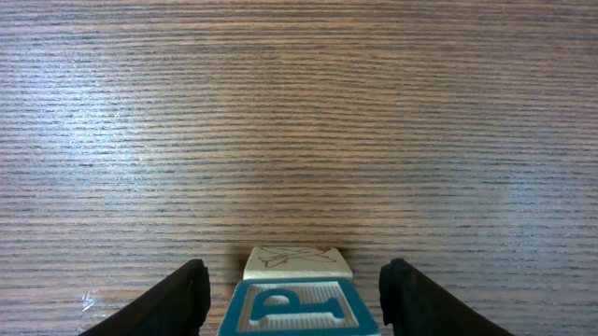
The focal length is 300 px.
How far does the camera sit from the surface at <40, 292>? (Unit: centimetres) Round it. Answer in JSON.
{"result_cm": 11}
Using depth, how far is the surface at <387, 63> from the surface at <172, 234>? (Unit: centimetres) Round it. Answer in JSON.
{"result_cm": 10}
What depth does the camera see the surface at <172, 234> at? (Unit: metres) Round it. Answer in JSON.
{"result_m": 0.11}
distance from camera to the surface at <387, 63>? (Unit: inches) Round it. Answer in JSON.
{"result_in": 4}
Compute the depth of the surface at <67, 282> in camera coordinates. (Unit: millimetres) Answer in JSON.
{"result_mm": 109}
